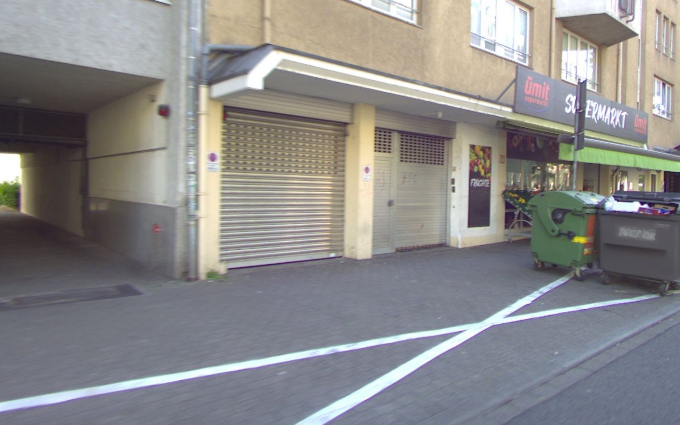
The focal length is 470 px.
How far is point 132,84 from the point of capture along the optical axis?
25.6 ft

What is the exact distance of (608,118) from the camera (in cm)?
1389

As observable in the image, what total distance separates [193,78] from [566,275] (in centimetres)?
685

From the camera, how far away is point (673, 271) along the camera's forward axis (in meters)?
7.18

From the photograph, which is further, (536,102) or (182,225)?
(536,102)

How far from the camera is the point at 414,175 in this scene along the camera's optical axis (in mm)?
10890

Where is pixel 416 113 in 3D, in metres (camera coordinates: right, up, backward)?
(1.70, 2.13, -10.44)

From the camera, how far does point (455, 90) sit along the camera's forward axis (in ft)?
29.8

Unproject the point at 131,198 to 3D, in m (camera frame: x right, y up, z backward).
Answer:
(-3.84, 0.24, -8.72)

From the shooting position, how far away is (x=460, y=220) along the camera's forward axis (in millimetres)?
11587

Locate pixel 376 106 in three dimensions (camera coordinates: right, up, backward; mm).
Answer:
(740, 2067, -9469)

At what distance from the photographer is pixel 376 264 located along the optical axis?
28.2 feet

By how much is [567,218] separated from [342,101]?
453 cm

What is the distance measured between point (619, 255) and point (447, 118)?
4.87 meters

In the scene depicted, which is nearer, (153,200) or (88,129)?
(153,200)

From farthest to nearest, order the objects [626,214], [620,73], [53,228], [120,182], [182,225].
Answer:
[620,73], [53,228], [120,182], [626,214], [182,225]

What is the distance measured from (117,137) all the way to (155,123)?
2080mm

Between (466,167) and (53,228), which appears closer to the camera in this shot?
(466,167)

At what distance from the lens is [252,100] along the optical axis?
7.81 m

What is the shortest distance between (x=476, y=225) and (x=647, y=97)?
13.2 metres

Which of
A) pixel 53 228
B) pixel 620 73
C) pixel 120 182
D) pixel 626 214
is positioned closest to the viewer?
pixel 626 214

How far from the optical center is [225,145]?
7.80 m

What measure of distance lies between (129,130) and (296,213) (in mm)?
3397
